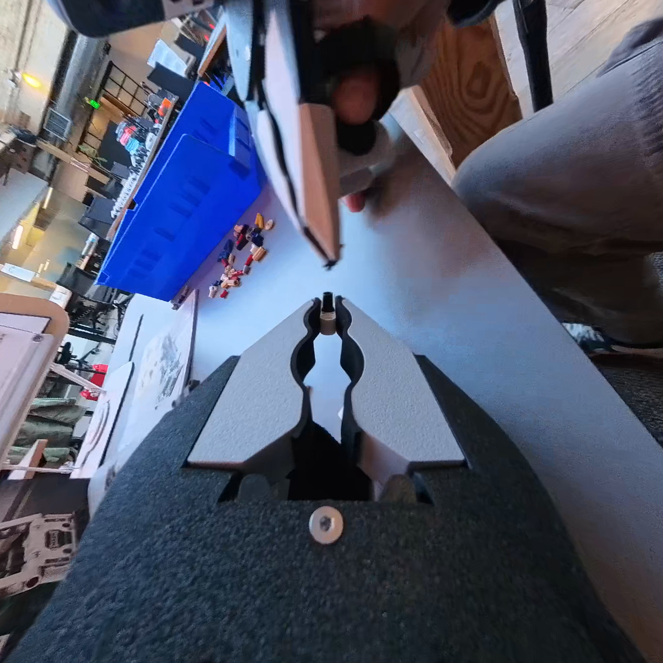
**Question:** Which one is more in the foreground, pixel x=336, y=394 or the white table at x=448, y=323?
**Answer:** That's the white table at x=448, y=323.

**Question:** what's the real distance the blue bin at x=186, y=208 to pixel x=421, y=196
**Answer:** The distance is about 31.8 cm.

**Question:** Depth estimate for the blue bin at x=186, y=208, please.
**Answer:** Somewhere near 36.5 cm.

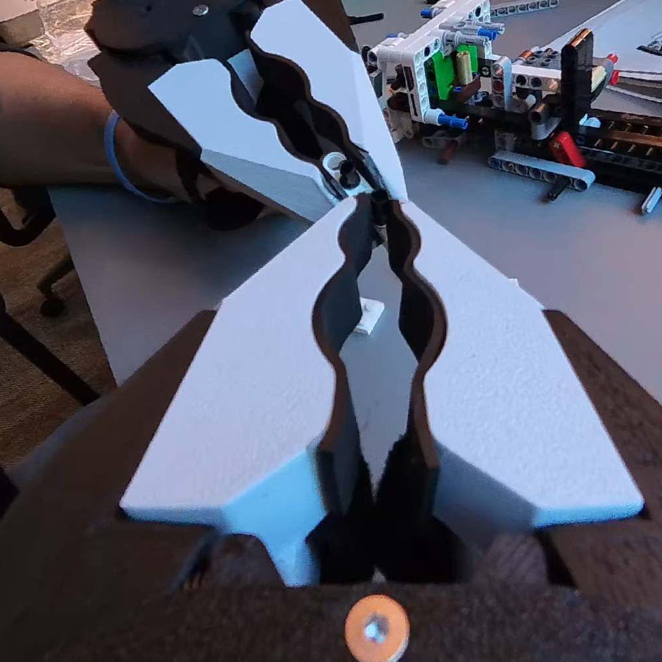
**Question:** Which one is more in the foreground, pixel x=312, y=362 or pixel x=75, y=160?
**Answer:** That's pixel x=312, y=362.

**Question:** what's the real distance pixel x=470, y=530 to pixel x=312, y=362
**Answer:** The distance is about 3.3 cm.

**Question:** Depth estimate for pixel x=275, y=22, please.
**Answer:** Somewhere near 18.1 cm.

